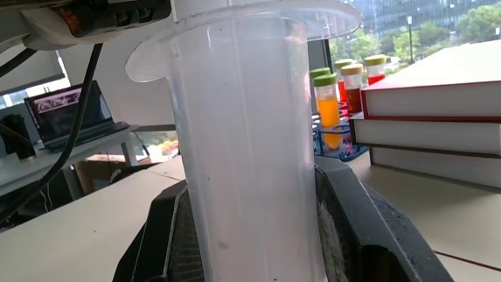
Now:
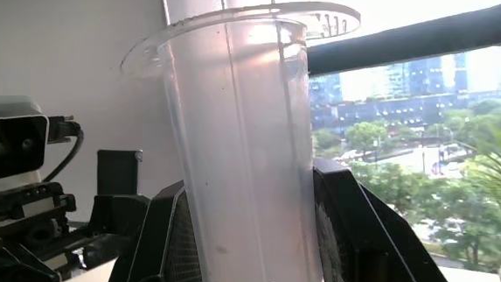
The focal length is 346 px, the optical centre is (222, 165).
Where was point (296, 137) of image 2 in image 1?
moved
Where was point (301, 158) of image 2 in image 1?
moved
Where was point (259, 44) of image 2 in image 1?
moved
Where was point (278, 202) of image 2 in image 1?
moved
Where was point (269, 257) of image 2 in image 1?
moved
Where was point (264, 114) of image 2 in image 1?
moved
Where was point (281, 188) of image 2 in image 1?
moved
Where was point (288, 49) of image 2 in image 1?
moved
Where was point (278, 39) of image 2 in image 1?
moved
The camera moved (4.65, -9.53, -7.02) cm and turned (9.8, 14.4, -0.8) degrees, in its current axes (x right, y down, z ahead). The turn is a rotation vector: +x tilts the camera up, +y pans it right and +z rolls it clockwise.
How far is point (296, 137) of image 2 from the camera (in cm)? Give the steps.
Same point in image 1: it moved, so can't triangulate
Estimated depth: about 7.9 cm
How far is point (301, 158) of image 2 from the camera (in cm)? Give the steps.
Same point in image 1: it moved, so can't triangulate
Estimated depth: about 8.0 cm
